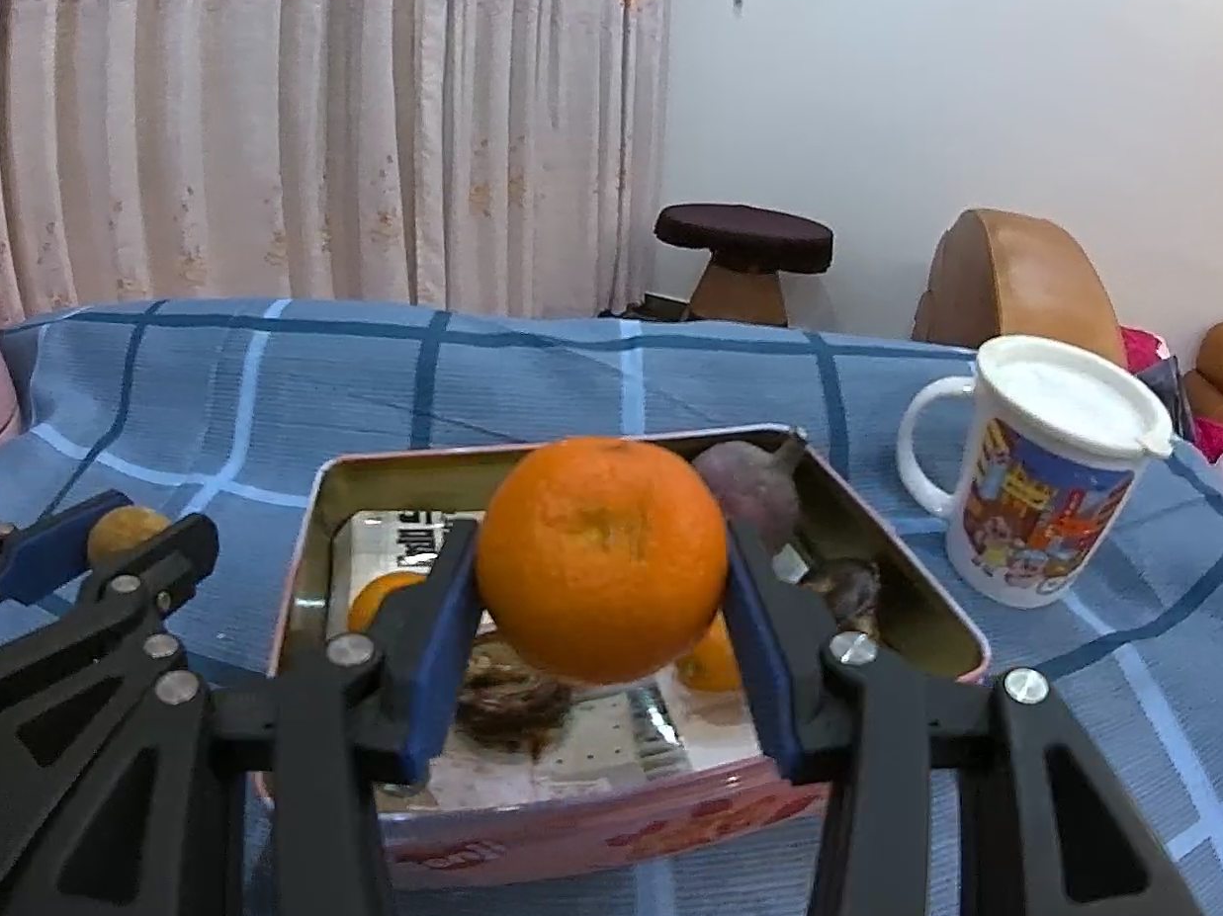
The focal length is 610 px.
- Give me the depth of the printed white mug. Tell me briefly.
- The printed white mug lies at roughly 17.1 cm from the camera.
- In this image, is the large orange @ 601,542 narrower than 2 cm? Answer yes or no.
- No.
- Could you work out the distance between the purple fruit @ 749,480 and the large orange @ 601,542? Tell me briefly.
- The Euclidean distance from the purple fruit @ 749,480 to the large orange @ 601,542 measures 14.3 cm.
